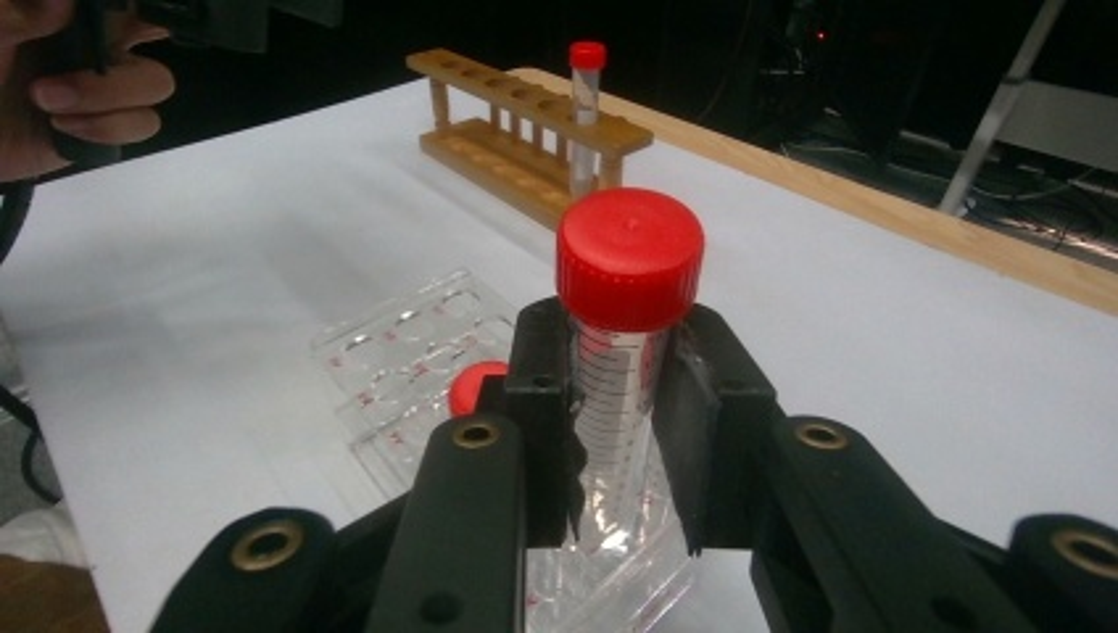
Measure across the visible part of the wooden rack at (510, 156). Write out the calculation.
Real size ≈ 9.2 cm
Opposite edges: (492, 192), (535, 84)
Size in the image = √((535 - 492)² + (192 - 84)²) = 116 px
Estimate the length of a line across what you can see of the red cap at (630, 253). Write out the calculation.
Real size ≈ 1.9 cm
Opposite edges: (630, 188), (630, 331)
Size in the image = 331 - 188 = 143 px
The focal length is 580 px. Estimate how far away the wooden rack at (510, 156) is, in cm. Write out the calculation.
Depth = focal length · real size / size in the image = 580 · 9.2 / 116 = 46.0 cm
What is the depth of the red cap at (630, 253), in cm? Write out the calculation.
Depth = focal length · real size / size in the image = 580 · 1.9 / 143 = 7.7 cm
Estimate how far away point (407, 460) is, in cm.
19.6
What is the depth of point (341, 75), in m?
1.074
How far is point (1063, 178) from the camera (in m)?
1.724
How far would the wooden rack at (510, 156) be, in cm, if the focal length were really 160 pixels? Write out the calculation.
Depth = focal length · real size / size in the image = 160 · 9.2 / 116 = 12.7 cm
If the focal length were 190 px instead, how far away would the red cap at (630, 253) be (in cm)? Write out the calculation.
Depth = focal length · real size / size in the image = 190 · 1.9 / 143 = 2.5 cm
